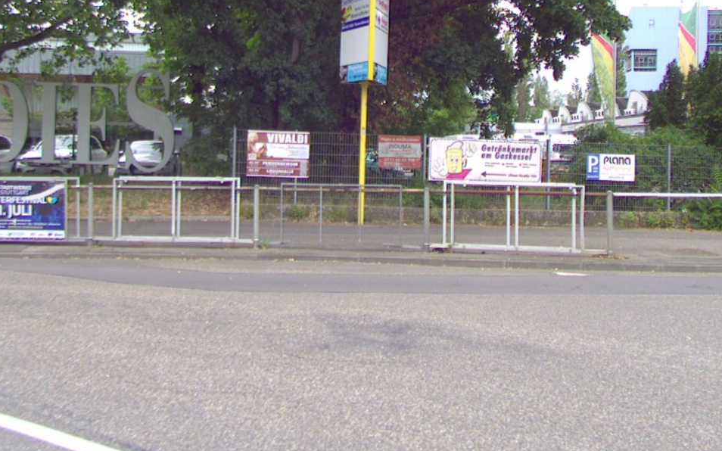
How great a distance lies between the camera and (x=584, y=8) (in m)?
14.1

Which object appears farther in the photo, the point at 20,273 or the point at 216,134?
the point at 216,134

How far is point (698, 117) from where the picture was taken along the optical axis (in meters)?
16.4

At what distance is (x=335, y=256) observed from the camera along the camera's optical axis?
1084 centimetres

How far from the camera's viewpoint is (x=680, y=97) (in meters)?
17.6

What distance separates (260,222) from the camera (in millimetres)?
13656

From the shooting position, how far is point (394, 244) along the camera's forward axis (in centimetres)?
1124

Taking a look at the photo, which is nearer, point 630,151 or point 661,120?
point 630,151

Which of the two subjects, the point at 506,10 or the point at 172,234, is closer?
the point at 172,234

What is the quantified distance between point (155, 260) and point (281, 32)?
7278 millimetres

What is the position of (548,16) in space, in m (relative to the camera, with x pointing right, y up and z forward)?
(4.32, 4.65, 17.27)

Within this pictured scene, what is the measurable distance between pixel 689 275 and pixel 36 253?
8866mm

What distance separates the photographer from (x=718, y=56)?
634 inches

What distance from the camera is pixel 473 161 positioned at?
48.5 ft

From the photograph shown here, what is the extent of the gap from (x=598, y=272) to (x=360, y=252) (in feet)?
10.5

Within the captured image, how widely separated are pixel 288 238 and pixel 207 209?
9.40 feet

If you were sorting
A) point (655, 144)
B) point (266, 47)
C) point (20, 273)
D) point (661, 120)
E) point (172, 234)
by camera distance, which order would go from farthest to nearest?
point (661, 120) → point (655, 144) → point (266, 47) → point (172, 234) → point (20, 273)

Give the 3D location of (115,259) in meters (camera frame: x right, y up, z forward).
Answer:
(-3.52, -0.47, 10.64)

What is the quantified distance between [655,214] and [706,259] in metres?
4.58

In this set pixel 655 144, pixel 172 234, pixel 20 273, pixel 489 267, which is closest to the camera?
pixel 20 273

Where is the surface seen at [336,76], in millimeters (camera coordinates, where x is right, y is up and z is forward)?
(-532, 3022, 15686)

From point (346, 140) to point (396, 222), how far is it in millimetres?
3412

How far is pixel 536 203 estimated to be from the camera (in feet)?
50.2
